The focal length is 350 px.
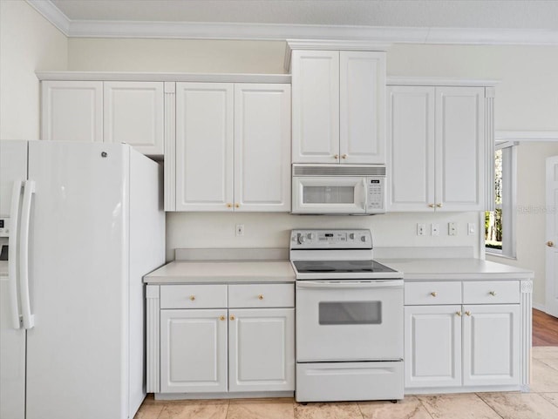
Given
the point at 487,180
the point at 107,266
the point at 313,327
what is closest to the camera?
the point at 107,266

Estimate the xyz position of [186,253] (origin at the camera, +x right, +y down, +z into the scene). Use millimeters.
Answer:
(-751, 360, 2795)

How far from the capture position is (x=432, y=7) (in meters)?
2.57

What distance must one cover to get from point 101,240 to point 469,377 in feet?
7.98

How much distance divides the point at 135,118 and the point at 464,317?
2.64 m

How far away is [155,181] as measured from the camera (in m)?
2.47

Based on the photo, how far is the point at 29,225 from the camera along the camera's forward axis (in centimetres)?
178

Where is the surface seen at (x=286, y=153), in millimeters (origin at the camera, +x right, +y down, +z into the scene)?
(54, -409, 2531)

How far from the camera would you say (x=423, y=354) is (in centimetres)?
225

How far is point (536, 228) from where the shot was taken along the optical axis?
409 cm

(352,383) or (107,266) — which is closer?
(107,266)

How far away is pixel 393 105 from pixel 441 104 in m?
0.37

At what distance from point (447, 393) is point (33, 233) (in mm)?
2700

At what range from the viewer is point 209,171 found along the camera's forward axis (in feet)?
8.25

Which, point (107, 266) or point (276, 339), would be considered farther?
point (276, 339)

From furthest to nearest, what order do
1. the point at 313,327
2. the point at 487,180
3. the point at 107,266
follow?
1. the point at 487,180
2. the point at 313,327
3. the point at 107,266

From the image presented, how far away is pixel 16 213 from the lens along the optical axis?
1733mm

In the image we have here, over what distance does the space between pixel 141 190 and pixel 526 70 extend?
10.7ft

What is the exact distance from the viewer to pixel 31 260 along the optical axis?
1804 millimetres

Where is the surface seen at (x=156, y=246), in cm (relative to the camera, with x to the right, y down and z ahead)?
(-89, 27, 251)

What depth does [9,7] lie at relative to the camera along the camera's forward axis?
221 cm

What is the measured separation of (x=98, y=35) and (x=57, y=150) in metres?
1.51

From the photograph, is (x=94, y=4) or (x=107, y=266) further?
(x=94, y=4)
